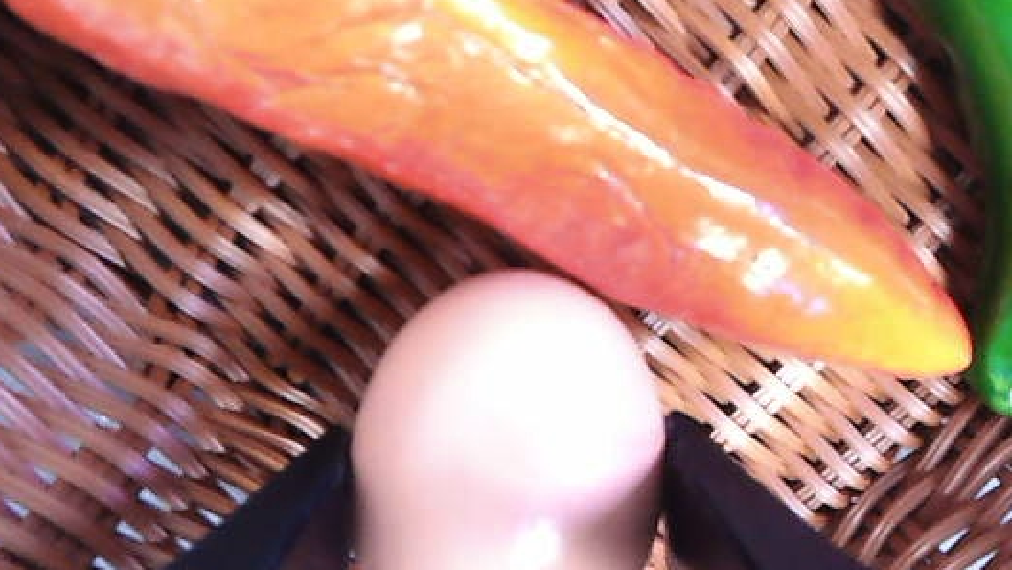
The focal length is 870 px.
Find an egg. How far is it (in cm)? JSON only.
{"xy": [508, 432], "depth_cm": 9.4}
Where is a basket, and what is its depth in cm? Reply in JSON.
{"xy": [142, 294], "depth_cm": 13.9}
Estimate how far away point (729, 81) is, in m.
0.133
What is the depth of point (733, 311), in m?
0.119
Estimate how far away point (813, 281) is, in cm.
11.8
